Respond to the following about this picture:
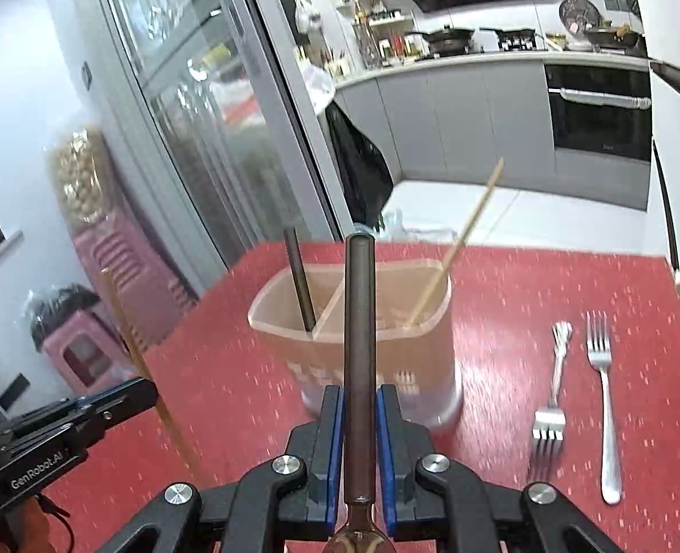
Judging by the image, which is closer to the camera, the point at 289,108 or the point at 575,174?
the point at 289,108

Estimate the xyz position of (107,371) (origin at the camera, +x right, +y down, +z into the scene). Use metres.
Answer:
(-1.113, 0.417, 1.357)

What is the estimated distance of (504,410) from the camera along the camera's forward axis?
0.269m

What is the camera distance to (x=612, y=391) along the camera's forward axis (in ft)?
0.765

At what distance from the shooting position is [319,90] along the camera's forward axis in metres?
0.828

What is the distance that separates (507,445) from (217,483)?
10.94 inches

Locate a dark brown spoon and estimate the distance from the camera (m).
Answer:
(357, 352), 0.125 m

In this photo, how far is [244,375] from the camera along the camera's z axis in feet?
1.367

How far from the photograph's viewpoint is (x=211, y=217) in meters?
1.150

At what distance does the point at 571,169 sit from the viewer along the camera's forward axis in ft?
4.721

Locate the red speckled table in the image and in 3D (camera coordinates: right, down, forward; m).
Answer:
(538,285), at (0.242, 0.006, 0.381)

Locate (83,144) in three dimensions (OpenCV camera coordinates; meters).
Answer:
(-1.079, -0.584, 1.106)

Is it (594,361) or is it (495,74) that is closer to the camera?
(594,361)

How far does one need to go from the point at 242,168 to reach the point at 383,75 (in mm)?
1484

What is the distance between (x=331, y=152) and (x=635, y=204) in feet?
4.982

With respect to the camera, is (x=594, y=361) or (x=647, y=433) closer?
(x=647, y=433)

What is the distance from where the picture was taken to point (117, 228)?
128.6 cm

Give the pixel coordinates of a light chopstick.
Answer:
(473, 218)

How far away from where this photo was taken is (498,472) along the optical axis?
0.733ft

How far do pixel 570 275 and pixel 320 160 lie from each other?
0.469 metres
